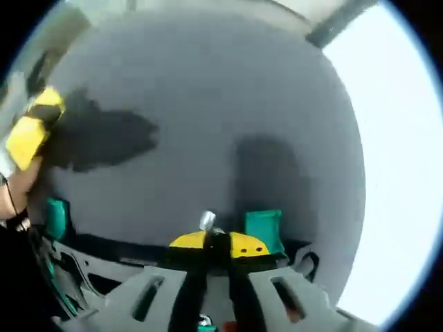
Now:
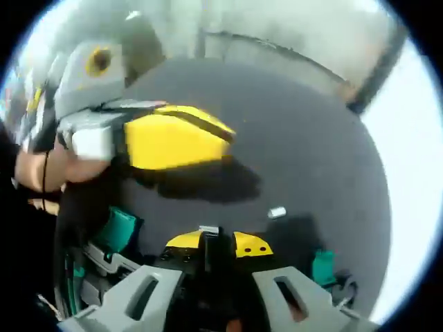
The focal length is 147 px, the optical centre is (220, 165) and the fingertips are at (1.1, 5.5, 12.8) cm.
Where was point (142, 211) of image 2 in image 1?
[65, 193]
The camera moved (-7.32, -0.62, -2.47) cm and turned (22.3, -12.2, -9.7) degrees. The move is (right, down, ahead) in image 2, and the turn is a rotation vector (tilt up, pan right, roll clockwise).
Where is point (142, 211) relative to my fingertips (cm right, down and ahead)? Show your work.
Same point in image 1: (65, 193)
Lens distortion: too large to triangulate
Estimated depth ~ 13.7 cm
Right of the camera ~ -8.4 cm
Down from the camera ~ 5.0 cm
Offset = (right, down, depth) - fingertips = (-8.4, 5.0, 13.7) - (1.1, 5.5, 12.8) = (-9.5, -0.5, 0.9) cm
Between the fingers? no
